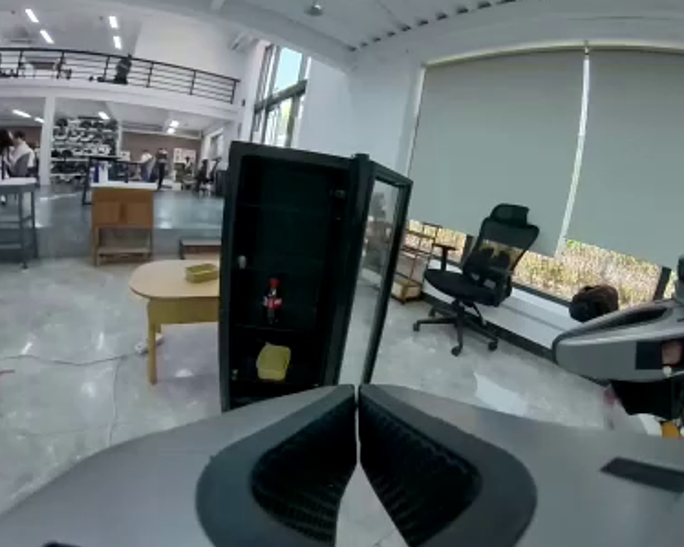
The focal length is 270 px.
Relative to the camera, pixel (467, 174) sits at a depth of 2.307 metres.
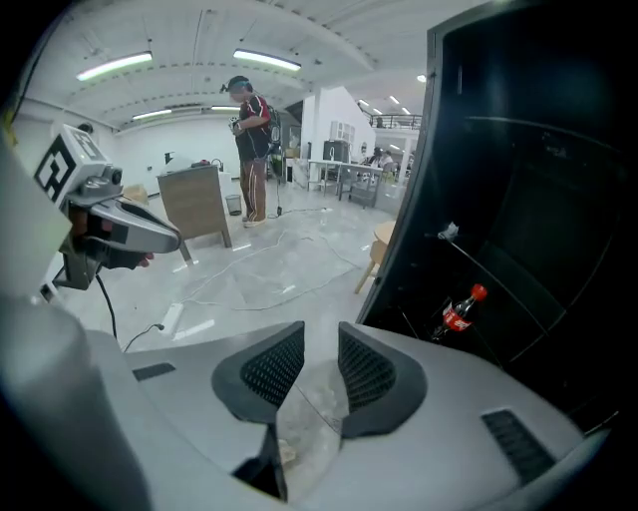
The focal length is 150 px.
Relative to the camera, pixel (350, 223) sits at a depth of 2.039 metres.
